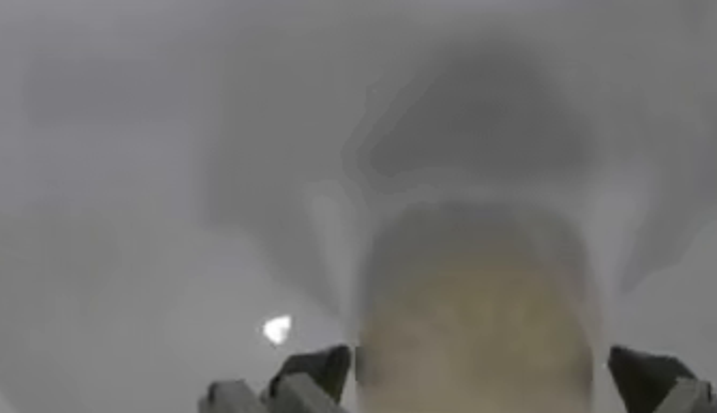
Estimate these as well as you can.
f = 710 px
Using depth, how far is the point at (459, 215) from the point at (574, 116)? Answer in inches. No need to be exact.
Approximately 2 in.

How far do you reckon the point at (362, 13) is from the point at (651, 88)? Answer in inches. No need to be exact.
Approximately 4 in.

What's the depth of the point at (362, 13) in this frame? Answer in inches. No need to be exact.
Approximately 10 in.

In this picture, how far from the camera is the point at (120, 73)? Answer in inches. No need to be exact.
Approximately 10 in.

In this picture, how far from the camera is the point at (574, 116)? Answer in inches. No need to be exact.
Approximately 10 in.

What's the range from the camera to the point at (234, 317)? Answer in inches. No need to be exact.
Approximately 10 in.

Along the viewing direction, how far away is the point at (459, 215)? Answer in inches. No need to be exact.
Approximately 10 in.

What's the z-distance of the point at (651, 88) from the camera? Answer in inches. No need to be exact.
Approximately 10 in.

